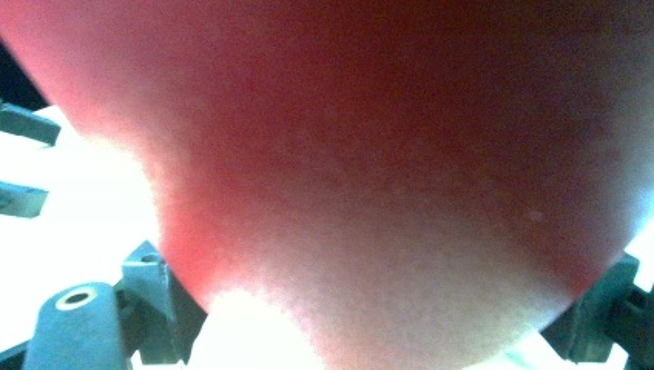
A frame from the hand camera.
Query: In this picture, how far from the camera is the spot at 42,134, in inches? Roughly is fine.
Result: 11 in, roughly.
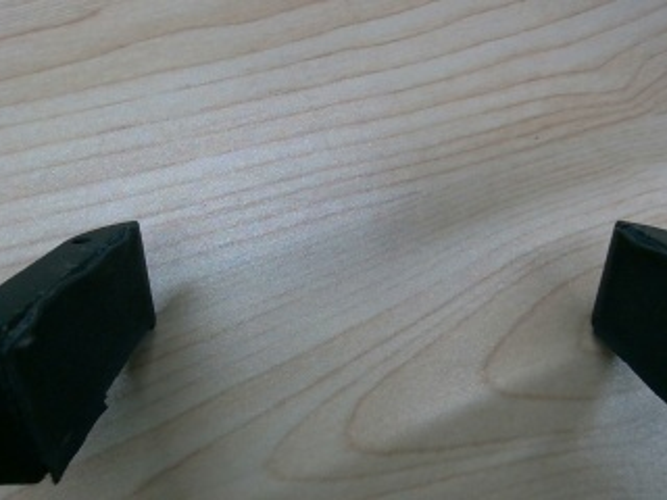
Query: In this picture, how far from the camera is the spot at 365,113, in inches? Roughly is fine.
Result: 5 in, roughly.
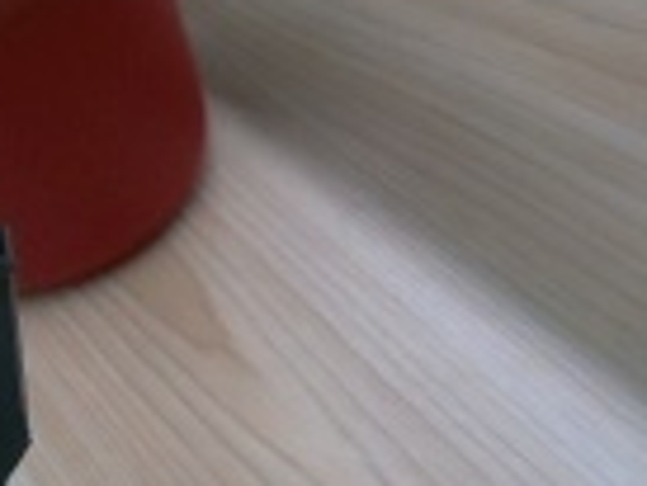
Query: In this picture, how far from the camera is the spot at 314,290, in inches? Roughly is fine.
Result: 7 in, roughly.
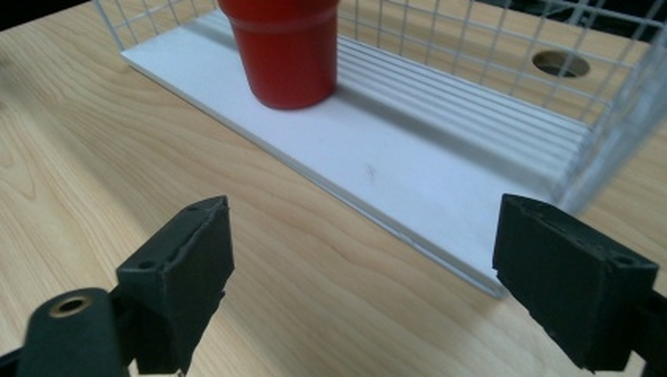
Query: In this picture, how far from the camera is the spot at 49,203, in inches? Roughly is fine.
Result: 9 in, roughly.
